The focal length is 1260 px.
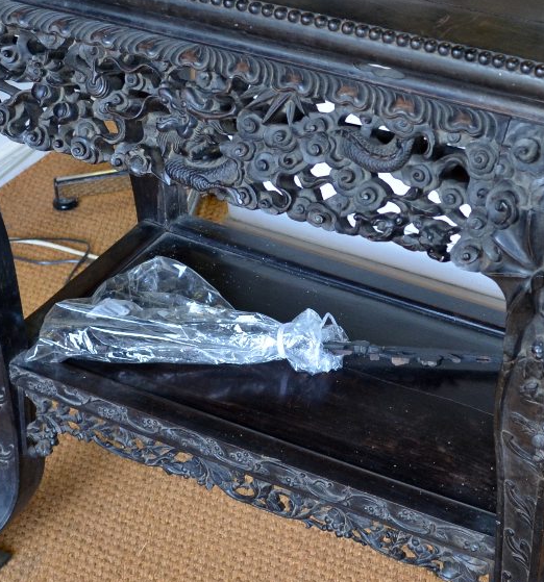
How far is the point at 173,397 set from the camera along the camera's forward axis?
1422 mm

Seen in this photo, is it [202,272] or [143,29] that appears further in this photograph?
[202,272]

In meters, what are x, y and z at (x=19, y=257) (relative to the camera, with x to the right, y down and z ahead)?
(-0.43, -0.06, 2.18)

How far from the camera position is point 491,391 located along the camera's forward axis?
141 cm

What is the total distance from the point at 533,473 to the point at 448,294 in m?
0.57

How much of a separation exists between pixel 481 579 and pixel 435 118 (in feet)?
2.59

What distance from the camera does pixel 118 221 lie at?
2245 millimetres

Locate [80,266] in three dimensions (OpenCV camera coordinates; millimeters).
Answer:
(-326, -42, 2158)

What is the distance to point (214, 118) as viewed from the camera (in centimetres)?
104

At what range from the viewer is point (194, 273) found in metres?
1.62

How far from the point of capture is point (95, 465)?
1.77m

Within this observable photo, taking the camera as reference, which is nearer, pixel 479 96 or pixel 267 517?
pixel 479 96

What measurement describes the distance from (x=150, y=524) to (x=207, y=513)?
78 mm

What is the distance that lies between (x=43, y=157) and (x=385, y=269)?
94 cm

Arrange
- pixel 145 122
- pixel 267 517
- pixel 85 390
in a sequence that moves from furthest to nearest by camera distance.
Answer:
pixel 267 517, pixel 85 390, pixel 145 122

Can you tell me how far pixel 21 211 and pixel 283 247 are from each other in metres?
0.77

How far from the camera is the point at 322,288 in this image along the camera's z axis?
62.9 inches

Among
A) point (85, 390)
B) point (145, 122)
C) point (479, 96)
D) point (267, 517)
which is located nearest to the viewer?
point (479, 96)

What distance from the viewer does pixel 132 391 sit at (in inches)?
56.2

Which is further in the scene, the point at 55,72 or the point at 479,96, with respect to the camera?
the point at 55,72

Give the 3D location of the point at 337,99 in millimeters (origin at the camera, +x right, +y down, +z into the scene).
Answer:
(51, -149, 982)

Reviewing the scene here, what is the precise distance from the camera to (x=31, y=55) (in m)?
1.11

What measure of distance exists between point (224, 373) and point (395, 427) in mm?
218
